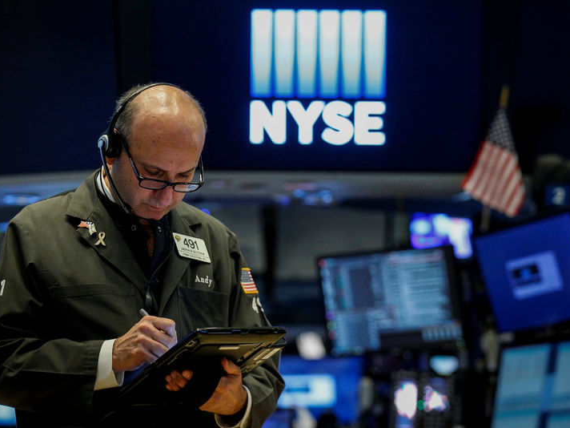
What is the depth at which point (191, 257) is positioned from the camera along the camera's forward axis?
236 cm

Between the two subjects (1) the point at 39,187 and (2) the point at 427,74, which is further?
(1) the point at 39,187

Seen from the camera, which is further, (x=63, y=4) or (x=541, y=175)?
(x=541, y=175)

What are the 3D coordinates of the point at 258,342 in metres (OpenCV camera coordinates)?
(-0.06, 0.30, 2.05)

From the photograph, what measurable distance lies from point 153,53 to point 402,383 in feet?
10.3

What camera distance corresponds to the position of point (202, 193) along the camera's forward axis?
24.3ft

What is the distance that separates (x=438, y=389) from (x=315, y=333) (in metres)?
7.57

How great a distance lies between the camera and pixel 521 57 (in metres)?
5.41

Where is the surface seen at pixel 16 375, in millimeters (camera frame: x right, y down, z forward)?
(-628, 377, 2049)

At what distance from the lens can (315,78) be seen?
13.6 ft

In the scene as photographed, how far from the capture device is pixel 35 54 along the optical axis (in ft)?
13.0

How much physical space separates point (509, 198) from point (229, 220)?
32.2ft

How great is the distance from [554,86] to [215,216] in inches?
382

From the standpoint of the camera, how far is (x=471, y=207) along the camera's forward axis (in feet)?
32.2

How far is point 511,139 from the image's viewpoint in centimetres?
480

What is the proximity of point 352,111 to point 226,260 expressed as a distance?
6.05ft

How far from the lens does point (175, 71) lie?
410 cm

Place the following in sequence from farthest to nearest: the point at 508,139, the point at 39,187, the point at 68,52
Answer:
the point at 39,187
the point at 508,139
the point at 68,52

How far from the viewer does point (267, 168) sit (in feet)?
13.7

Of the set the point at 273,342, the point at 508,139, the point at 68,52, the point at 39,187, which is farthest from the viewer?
the point at 39,187

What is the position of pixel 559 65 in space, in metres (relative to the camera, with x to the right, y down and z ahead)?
(1.72, -0.93, 5.50)

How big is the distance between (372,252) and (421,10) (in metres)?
1.99

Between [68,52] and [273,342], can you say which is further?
[68,52]
